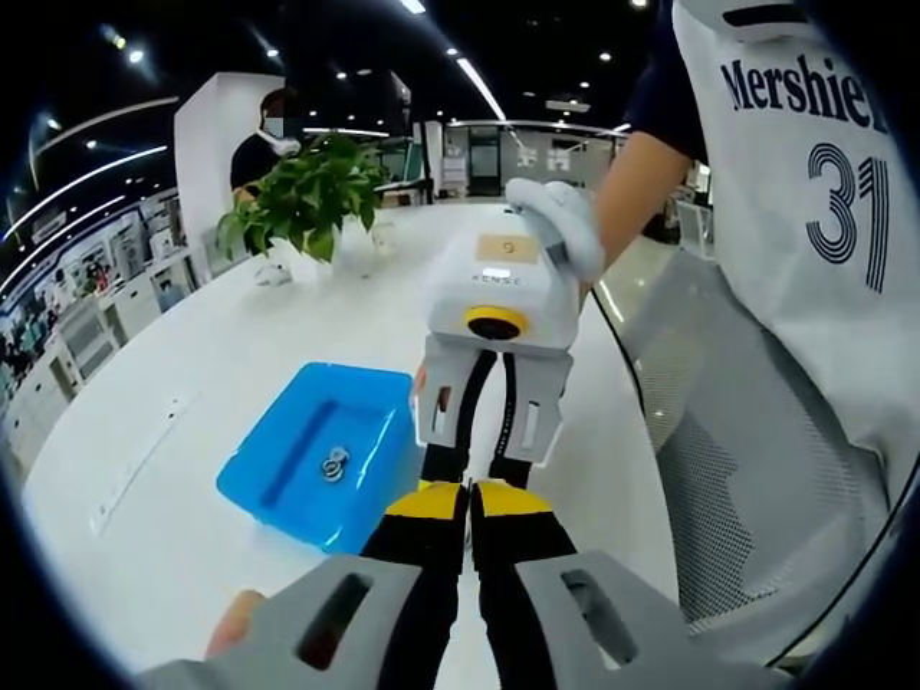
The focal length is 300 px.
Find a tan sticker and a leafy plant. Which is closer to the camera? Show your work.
Tan sticker: pixel (496, 247), depth: about 12.0 cm
Leafy plant: pixel (321, 186), depth: about 45.5 cm
Comparison: 12.0 < 45.5
Closer: tan sticker
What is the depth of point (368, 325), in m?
0.456
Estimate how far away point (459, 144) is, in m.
5.459
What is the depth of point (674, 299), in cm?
31.8
